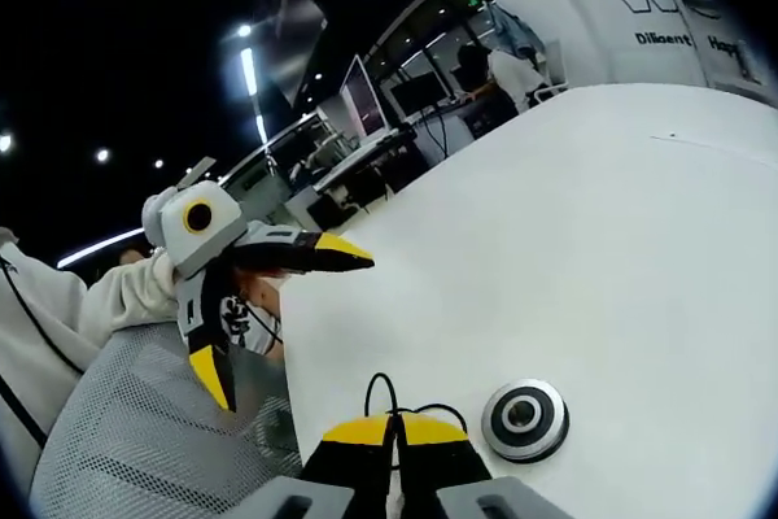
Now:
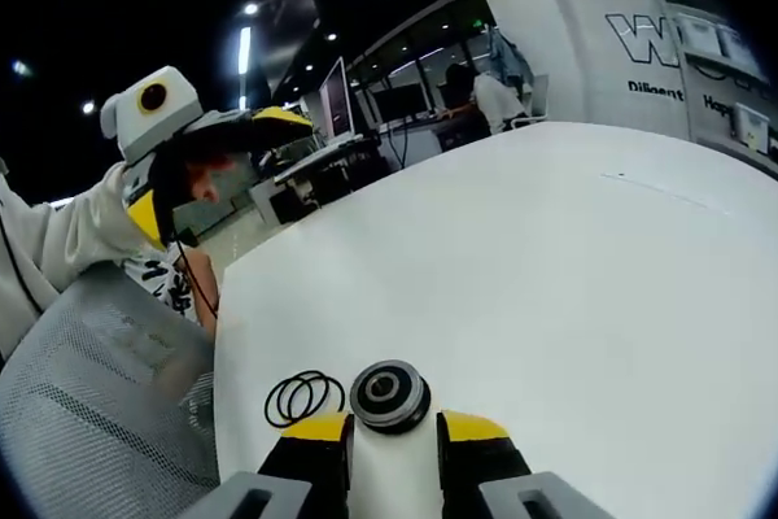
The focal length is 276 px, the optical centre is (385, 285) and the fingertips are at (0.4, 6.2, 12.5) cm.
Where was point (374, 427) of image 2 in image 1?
[511, 459]
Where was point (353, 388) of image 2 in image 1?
[483, 416]
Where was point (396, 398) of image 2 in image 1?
[538, 428]
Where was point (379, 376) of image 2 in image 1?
[515, 401]
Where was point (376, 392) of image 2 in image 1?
[514, 420]
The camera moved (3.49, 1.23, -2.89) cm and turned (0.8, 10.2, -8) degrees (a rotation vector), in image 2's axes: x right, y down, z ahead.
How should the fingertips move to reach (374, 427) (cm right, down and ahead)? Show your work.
In image 1: (511, 459)
Lens distortion: too large to triangulate
Estimated depth ≈ 13.5 cm
Right of the camera ≈ -0.6 cm
Down from the camera ≈ 7.7 cm
From the fingertips = (right, down, depth) - fingertips = (-0.6, 7.7, 13.5) - (0.4, 6.2, 12.5) = (-1.0, 1.5, 1.0) cm
Would the fingertips close on that exact spot? maybe
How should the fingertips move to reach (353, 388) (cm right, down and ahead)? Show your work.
In image 1: (483, 416)
Lens distortion: too large to triangulate
Estimated depth ≈ 15.0 cm
Right of the camera ≈ -1.9 cm
Down from the camera ≈ 5.9 cm
From the fingertips = (right, down, depth) - fingertips = (-1.9, 5.9, 15.0) - (0.4, 6.2, 12.5) = (-2.3, -0.3, 2.5) cm
Would the fingertips close on that exact spot? no
